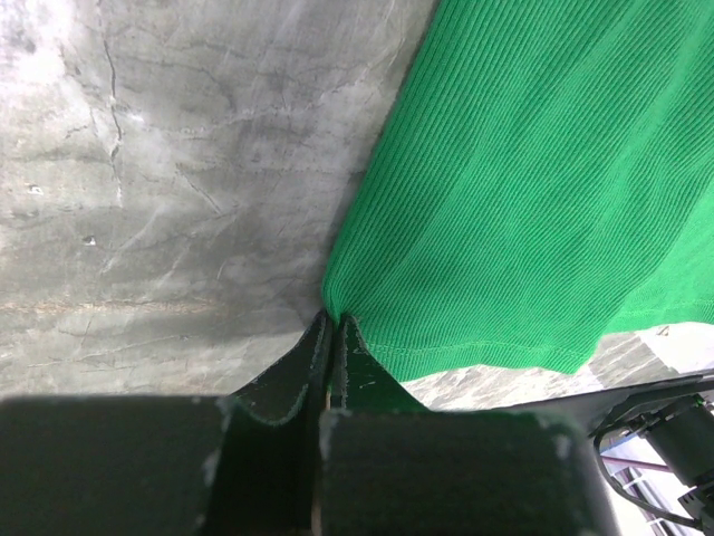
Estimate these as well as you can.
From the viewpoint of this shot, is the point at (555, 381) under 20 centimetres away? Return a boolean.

False

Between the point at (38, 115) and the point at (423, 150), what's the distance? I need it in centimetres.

8.3 centimetres.

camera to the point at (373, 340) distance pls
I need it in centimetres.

15.9 centimetres.

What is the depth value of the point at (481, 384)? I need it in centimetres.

24.2 centimetres.

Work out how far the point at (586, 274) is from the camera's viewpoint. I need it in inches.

7.0 inches.

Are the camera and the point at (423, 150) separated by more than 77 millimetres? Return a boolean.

True

